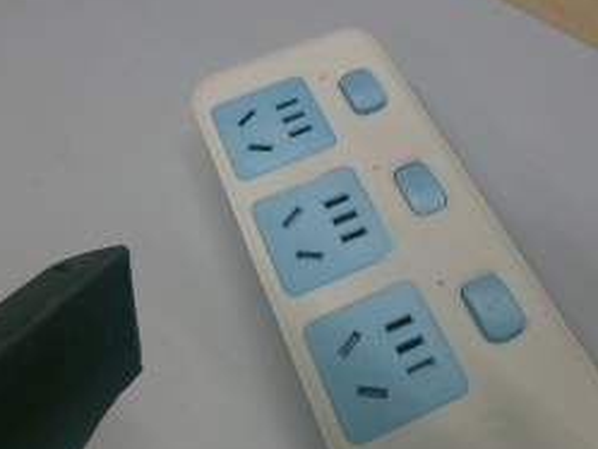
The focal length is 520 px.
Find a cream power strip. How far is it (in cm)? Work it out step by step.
Location: (399, 267)
Opposite edges: (283, 337), (513, 245)
Apparent size = sqrt((513 - 283)^2 + (337 - 245)^2) = 248 px
Physical size ≈ 7.0 cm
Depth = focal length * physical size / apparent size = 520 * 7.0 / 248 = 14.7 cm
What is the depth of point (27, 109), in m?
0.222
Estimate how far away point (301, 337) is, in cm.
14.1
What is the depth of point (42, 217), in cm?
19.6
